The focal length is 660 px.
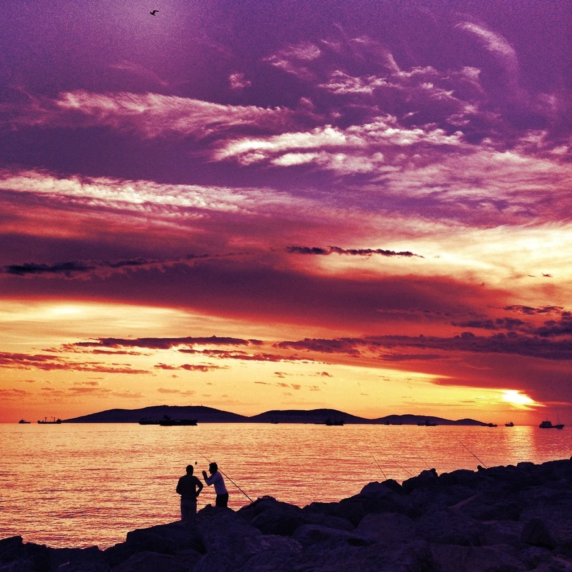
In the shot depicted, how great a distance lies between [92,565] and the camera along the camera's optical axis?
10.5m

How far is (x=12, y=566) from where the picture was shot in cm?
1140

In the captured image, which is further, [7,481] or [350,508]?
[7,481]

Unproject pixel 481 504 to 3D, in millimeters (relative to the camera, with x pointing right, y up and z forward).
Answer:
(4996, -5566, 16797)

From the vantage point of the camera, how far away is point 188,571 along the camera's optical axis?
36.3 ft

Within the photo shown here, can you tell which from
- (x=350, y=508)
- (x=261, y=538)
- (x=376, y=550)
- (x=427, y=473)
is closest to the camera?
(x=376, y=550)

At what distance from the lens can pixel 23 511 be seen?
29.6 m

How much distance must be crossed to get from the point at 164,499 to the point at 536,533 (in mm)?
23871

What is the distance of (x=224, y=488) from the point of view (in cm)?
1656

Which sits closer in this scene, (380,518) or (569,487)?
(380,518)

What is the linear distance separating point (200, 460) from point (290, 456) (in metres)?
9.08

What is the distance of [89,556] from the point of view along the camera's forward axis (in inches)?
523

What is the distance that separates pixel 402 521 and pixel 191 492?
574cm

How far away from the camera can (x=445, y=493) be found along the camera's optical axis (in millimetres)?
21984

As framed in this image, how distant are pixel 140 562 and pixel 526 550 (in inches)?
261

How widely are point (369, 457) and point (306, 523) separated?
53.6 m

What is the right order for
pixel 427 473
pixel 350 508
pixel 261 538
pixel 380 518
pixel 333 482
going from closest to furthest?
pixel 261 538
pixel 380 518
pixel 350 508
pixel 427 473
pixel 333 482

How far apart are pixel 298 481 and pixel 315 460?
20.0 metres

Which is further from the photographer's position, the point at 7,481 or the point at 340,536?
the point at 7,481

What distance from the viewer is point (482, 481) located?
2384 centimetres

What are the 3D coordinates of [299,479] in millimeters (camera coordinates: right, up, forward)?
(820, -12056, 41000)

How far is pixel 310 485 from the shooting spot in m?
37.9

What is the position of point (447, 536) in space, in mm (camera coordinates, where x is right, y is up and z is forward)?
(2992, -4631, 12203)
